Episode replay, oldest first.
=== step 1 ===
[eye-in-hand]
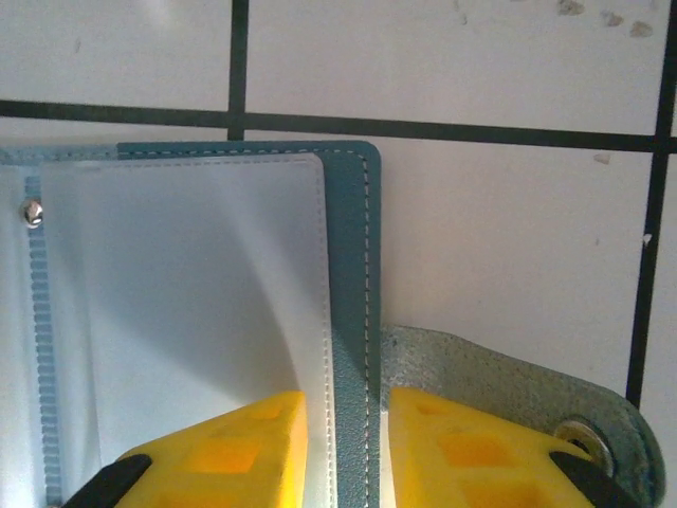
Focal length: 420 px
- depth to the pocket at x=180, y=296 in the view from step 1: 93 millimetres
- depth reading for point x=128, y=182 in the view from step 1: 91 millimetres
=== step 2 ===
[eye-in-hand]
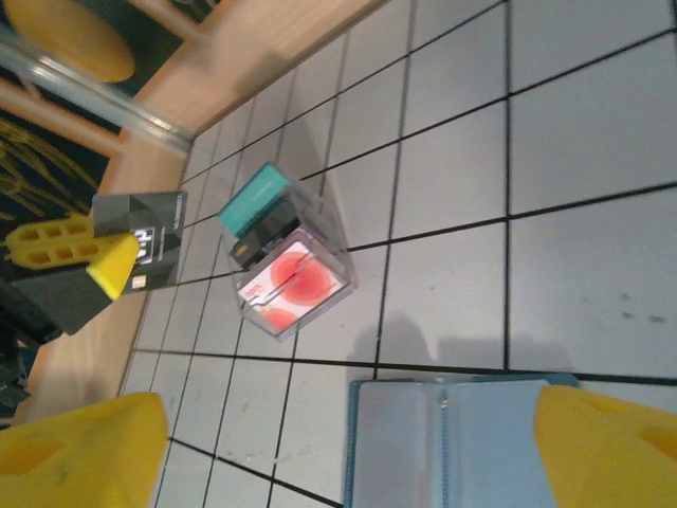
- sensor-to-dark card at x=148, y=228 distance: 262 millimetres
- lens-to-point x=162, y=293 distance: 658 millimetres
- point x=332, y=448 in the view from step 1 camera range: 100 millimetres
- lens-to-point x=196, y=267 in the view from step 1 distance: 92 millimetres
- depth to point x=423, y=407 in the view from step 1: 80 millimetres
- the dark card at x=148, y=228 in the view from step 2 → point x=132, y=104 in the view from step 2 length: 633 millimetres
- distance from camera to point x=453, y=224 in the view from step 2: 306 millimetres
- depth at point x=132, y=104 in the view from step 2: 772 millimetres
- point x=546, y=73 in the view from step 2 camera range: 291 millimetres
